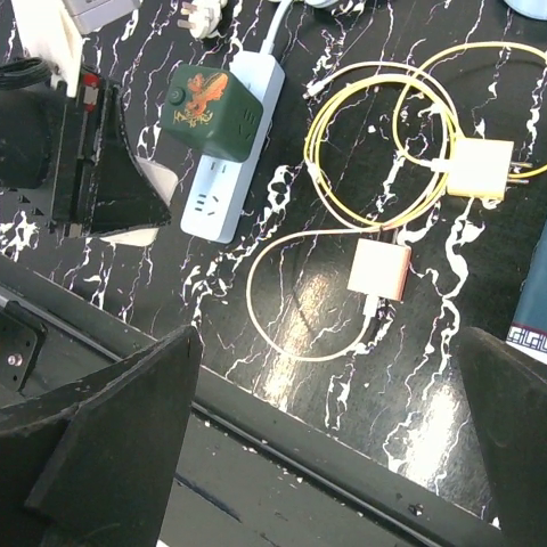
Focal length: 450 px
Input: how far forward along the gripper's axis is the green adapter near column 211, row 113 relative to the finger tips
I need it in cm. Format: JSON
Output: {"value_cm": 23.2}
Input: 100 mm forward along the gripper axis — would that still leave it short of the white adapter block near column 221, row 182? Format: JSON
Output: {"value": true}
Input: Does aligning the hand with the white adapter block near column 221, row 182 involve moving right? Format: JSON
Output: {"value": false}
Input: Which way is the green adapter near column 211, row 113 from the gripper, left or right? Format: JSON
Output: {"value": "left"}
